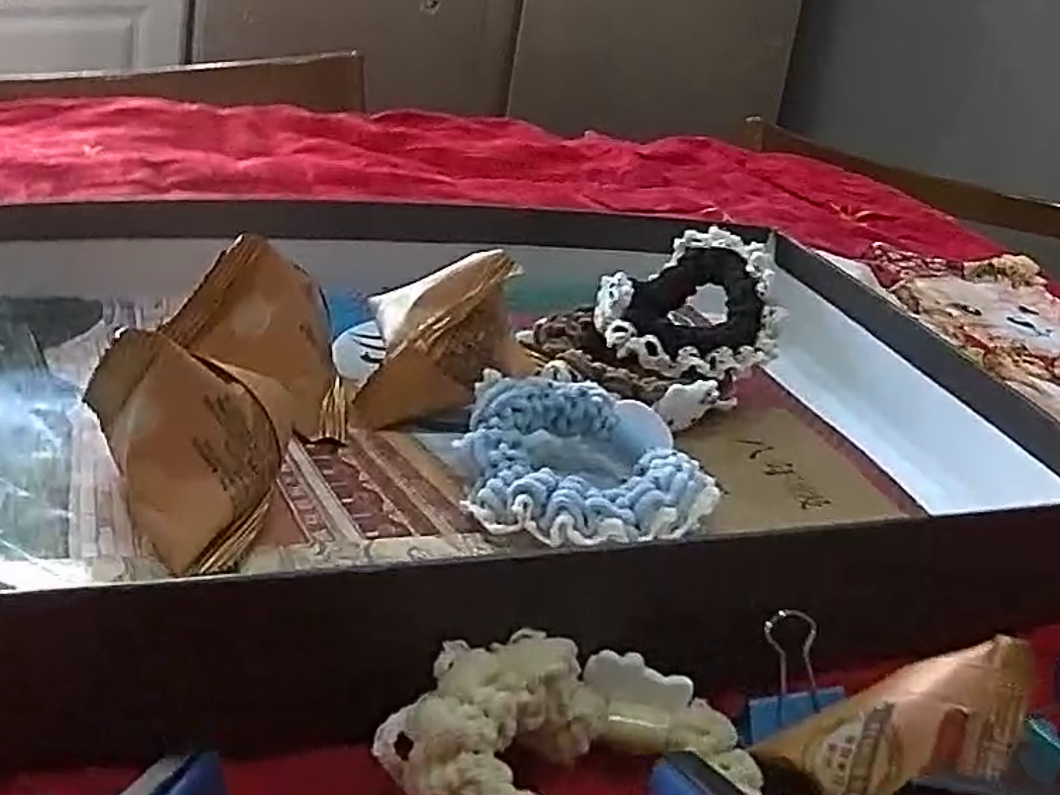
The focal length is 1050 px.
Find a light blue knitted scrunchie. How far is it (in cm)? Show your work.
Pixel: (558, 459)
Opposite edges: (465, 461), (696, 461)
Size in pixels = 696 − 465 = 231 px
Real size ≈ 5.9 cm
Distance from the camera = focal length × real size ÷ size in pixels = 1050 × 5.9 ÷ 231 = 26.8 cm
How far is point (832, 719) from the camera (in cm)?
19.2
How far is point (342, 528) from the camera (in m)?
0.250
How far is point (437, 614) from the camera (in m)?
0.186
